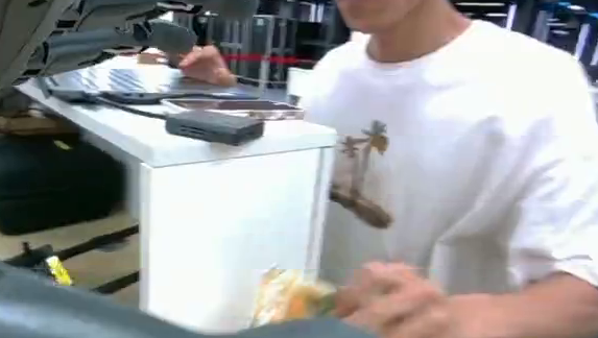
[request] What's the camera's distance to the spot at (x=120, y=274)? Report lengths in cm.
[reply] 57.2 cm
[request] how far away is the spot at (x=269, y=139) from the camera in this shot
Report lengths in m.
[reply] 0.402 m
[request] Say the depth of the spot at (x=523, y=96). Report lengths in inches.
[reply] 21.8 in
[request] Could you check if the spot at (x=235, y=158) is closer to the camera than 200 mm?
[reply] nope
